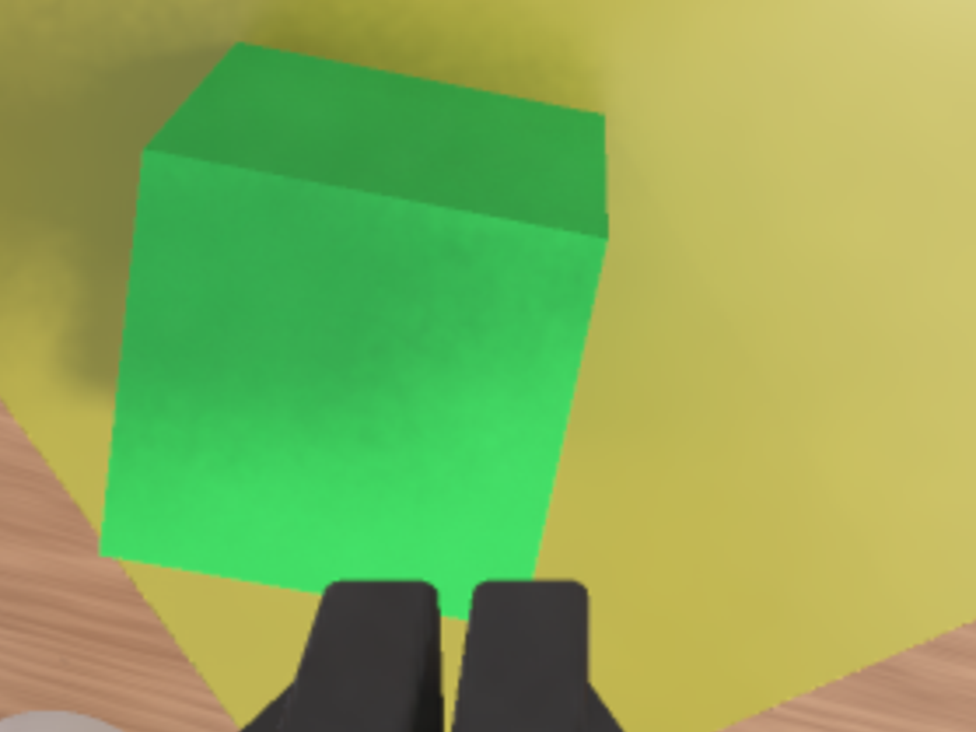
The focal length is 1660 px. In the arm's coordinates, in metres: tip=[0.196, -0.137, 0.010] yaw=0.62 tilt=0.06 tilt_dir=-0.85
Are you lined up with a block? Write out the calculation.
Block: pixel (351, 327)
Spot straight below the gripper: (507, 294)
Gap right in the picture ~ -0.016 m
Gap up in the picture ~ -0.003 m
Picture right, in the arm's axes = (cos(yaw), sin(yaw)) = (cos(0.62), sin(0.62)) = (0.814, 0.581)
Picture up, in the arm's axes = (-sin(yaw), cos(yaw)) = (-0.581, 0.814)
Move = gap right * picture right + gap up * picture up = -0.016 * (0.814, 0.581) + (-0.003) * (-0.581, 0.814) = (-0.011, -0.012) m
New position = tip + move = (0.196, -0.137) + (-0.011, -0.012) = (0.185, -0.149) m
Length of the move = sqrt((-0.011)**2 + (-0.012)**2) = 0.016 m
Lined up (within 0.02 m)? 0.016 < 0.02, so yes
